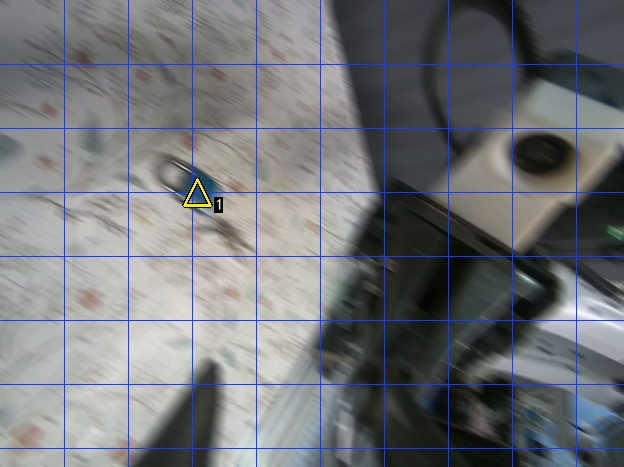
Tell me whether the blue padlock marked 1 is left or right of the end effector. left
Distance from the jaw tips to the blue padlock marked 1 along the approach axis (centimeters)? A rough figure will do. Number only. 21
